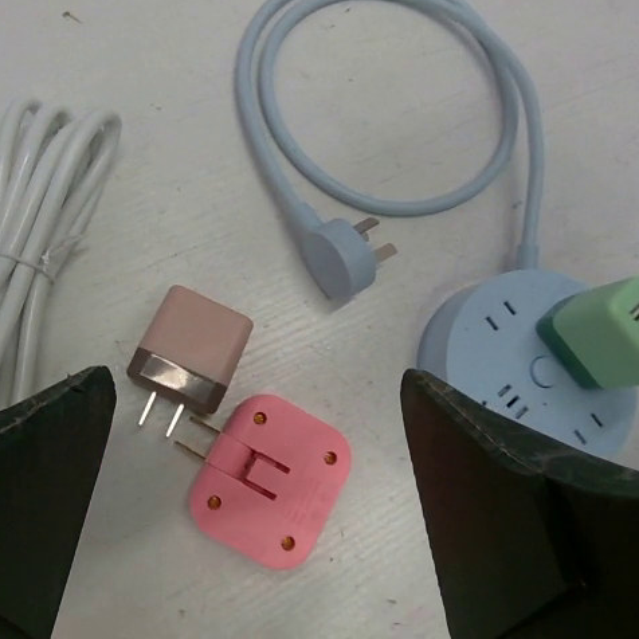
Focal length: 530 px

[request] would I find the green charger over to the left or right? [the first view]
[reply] right
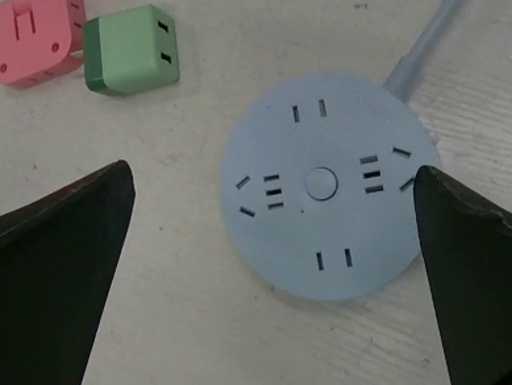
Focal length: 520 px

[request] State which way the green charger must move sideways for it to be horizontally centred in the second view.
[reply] right
